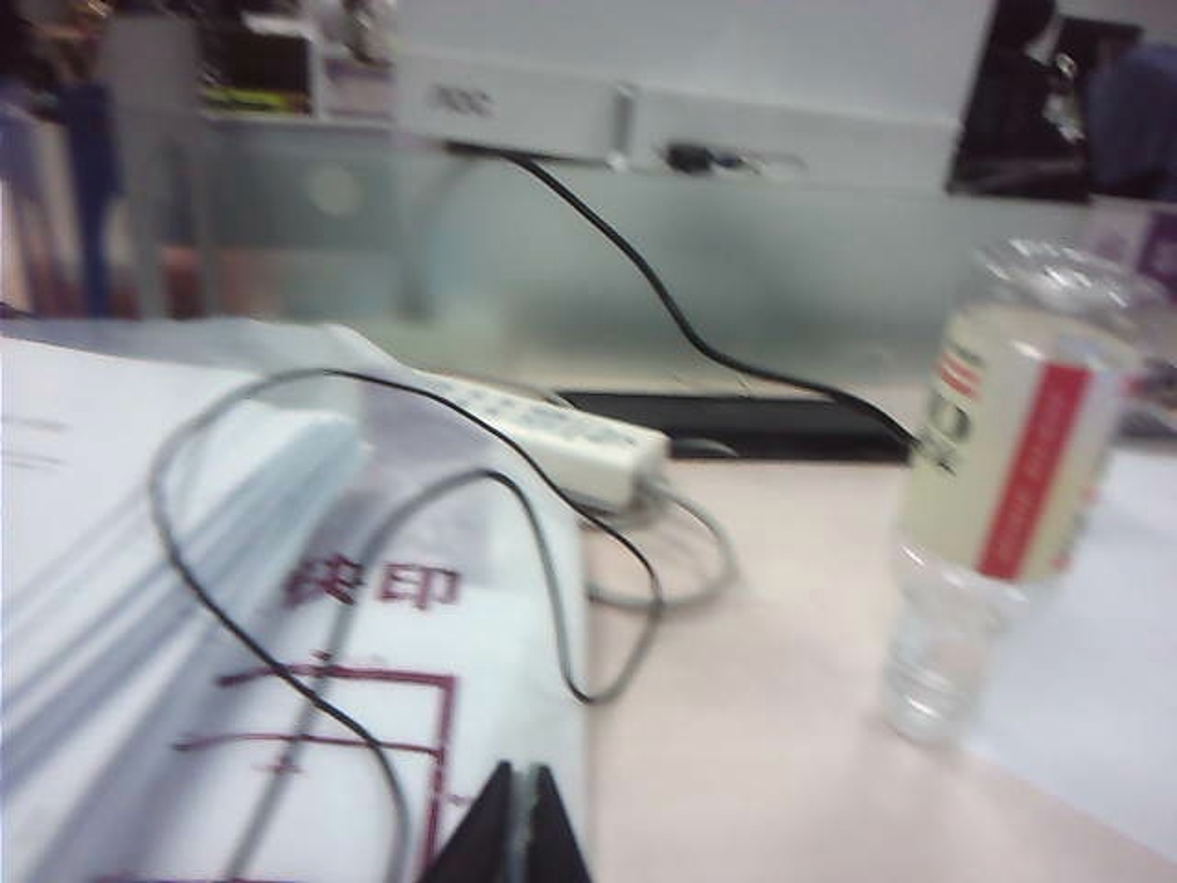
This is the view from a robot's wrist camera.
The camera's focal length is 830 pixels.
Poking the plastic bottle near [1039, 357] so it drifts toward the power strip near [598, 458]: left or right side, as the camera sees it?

Right.

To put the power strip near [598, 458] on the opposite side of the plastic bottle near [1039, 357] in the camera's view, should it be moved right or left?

Right.

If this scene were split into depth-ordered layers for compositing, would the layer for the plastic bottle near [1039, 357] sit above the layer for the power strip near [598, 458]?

Yes.

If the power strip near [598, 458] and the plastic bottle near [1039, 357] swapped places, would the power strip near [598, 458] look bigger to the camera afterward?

Yes.

